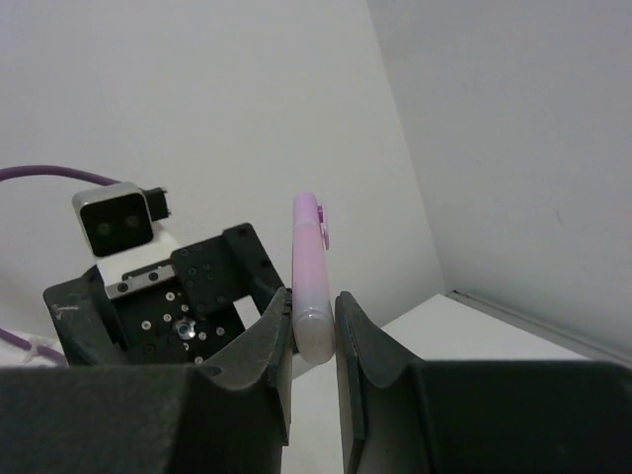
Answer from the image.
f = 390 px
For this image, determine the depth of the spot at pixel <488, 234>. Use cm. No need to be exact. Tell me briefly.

The camera is 83cm from the spot at pixel <488, 234>.

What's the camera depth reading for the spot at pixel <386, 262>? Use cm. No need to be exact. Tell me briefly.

Roughly 99cm.

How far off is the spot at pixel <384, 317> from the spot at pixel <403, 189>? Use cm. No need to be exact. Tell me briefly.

Best guess: 33cm.

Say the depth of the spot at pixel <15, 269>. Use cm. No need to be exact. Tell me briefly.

It's about 68cm away.

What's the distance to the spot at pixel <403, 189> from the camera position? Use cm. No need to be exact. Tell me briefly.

Somewhere near 97cm.

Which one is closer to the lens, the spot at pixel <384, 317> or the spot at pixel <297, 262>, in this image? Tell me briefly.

The nearer one is the spot at pixel <297, 262>.

